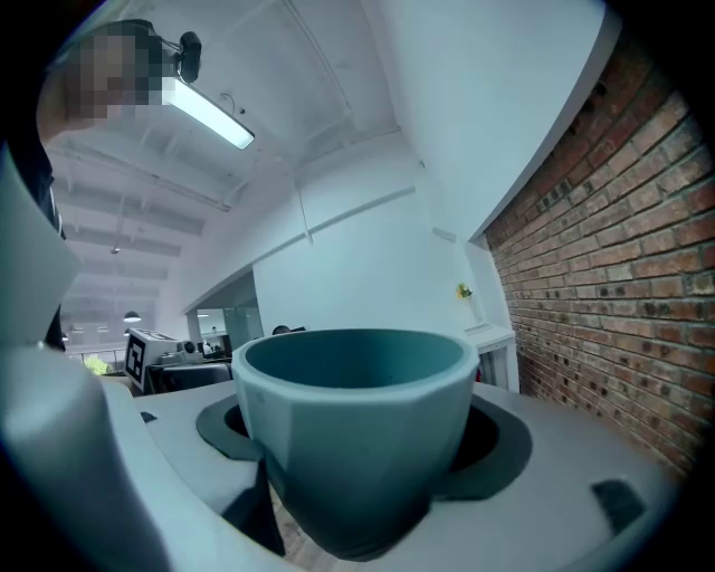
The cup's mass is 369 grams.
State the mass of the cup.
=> The cup has a mass of 369 grams.
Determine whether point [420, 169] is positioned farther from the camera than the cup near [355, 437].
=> Yep.
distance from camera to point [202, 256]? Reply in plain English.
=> About 2.6 m from the camera.
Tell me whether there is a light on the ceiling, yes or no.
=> Yes, a lit rectangular one.
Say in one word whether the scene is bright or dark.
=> Bright
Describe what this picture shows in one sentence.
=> A teal cup is held in a light-coloured gripper inside a white-walled room with a brick wall on the right, and a person with a blurred face is at the upper left.
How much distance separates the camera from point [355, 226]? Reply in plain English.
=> Close to 1.7 m.
